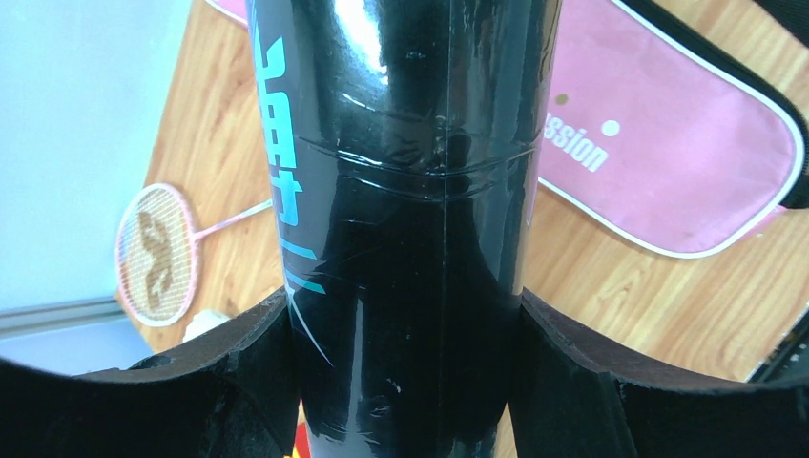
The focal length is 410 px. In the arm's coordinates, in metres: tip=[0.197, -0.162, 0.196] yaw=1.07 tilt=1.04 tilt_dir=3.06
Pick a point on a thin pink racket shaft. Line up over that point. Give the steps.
Thin pink racket shaft: at (237, 218)
Going straight down, the gripper lands at: (551, 260)
Error right in the image ~ -0.364 m
Error up in the image ~ 0.037 m
Image right, in the arm's axes = (cos(yaw), sin(yaw)) = (cos(1.07), sin(1.07)) = (0.480, 0.877)
Image up, in the arm's axes = (-sin(yaw), cos(yaw)) = (-0.877, 0.480)
Move = error right * image right + error up * image up = -0.364 * (0.480, 0.877) + 0.037 * (-0.877, 0.480) = (-0.207, -0.301) m
New position = tip + move = (0.197, -0.162) + (-0.207, -0.301) = (-0.010, -0.463) m
Distance to move = sqrt((-0.207)**2 + (-0.301)**2) = 0.365 m
Lined up to begin with (within 0.02 m)? 0.365 >= 0.02, so no
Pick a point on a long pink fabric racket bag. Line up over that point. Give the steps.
Long pink fabric racket bag: at (673, 155)
Going straight down, the gripper lands at: (551, 260)
Error right in the image ~ 0.076 m
Error up in the image ~ 0.067 m
Image right, in the arm's axes = (cos(yaw), sin(yaw)) = (cos(1.07), sin(1.07)) = (0.480, 0.877)
Image up, in the arm's axes = (-sin(yaw), cos(yaw)) = (-0.877, 0.480)
Move = error right * image right + error up * image up = 0.076 * (0.480, 0.877) + 0.067 * (-0.877, 0.480) = (-0.022, 0.099) m
New position = tip + move = (0.197, -0.162) + (-0.022, 0.099) = (0.175, -0.063) m
Distance to move = sqrt((-0.022)**2 + 0.099**2) = 0.101 m
Lined up to begin with (within 0.02 m)? 0.101 >= 0.02, so no
